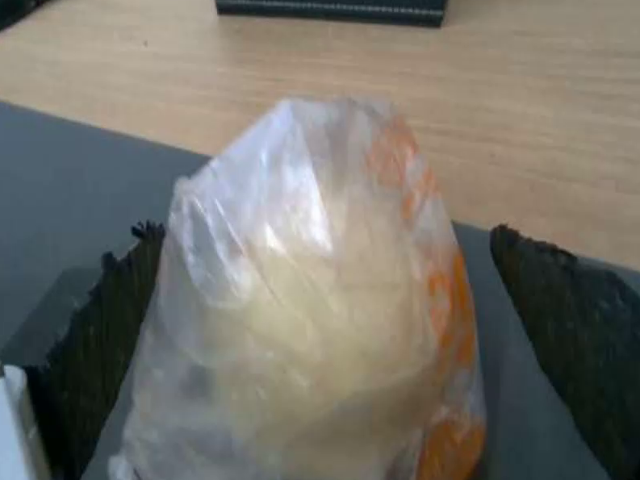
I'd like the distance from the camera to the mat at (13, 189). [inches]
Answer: 10 inches
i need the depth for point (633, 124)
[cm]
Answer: 24 centimetres
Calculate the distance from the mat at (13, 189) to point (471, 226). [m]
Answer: 0.28 metres
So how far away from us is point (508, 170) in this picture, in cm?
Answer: 22 centimetres
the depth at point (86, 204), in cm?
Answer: 23 centimetres
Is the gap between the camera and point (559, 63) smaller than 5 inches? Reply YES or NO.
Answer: NO
